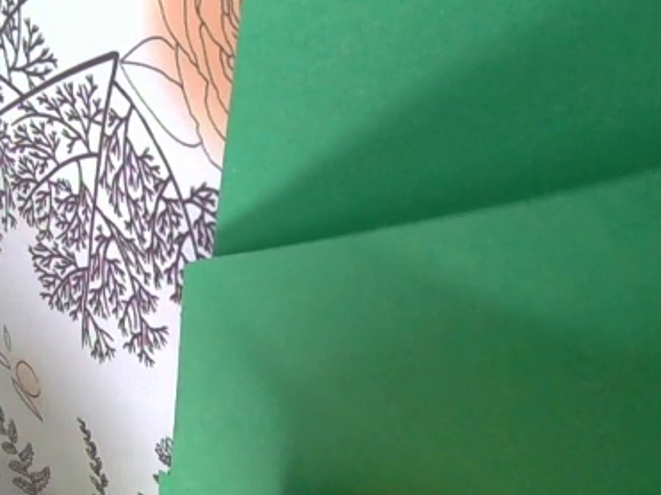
Question: What's the depth of the paper at (514, 360) in this frame? A rough figure will do.
Answer: ~6cm

Question: Tell me the distance from the viewpoint to the spot at (348, 456). A rough figure will do.
Answer: ~8cm

Question: What is the Euclidean distance between the spot at (455, 440) and the paper at (514, 360)? A rough figure will do.
Answer: ~1cm

Question: Quick one: depth of the spot at (175, 15)? A rough figure will do.
Answer: ~8cm

Question: What is the depth value of the spot at (380, 298)? A rough figure will do.
Answer: ~7cm

Question: Determine the distance from the spot at (398, 472) to the spot at (175, 15). A rough figure will do.
Answer: ~6cm

